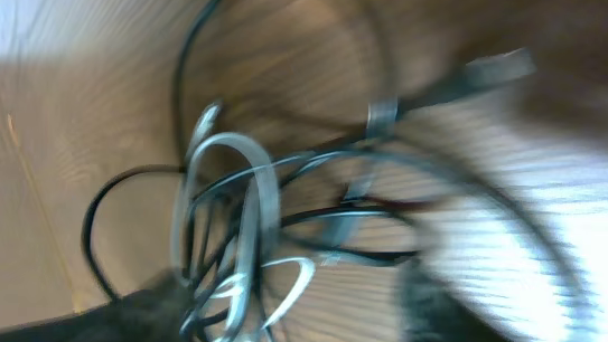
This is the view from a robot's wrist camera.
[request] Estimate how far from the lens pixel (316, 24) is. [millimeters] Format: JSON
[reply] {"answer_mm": 163}
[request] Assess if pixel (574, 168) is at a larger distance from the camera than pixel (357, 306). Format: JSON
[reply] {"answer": false}
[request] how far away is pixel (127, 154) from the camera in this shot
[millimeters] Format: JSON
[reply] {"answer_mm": 355}
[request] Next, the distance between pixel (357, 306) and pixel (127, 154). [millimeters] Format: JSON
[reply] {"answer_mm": 275}
